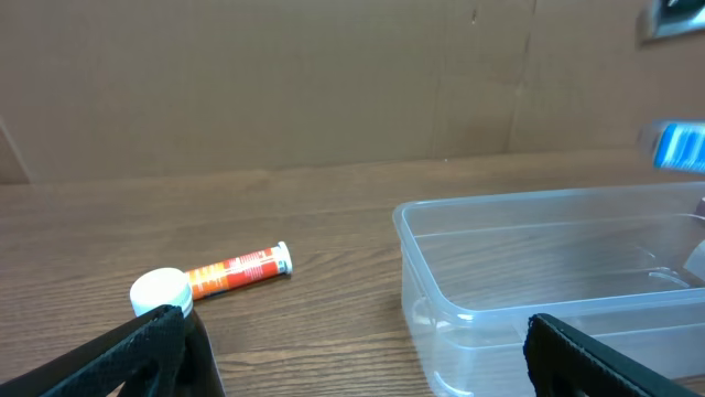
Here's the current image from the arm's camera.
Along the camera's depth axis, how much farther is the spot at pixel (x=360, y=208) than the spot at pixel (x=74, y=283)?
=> Approximately 5.2 inches.
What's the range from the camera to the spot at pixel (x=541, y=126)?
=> Approximately 25.4 inches.
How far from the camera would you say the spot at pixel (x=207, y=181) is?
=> Approximately 22.5 inches.
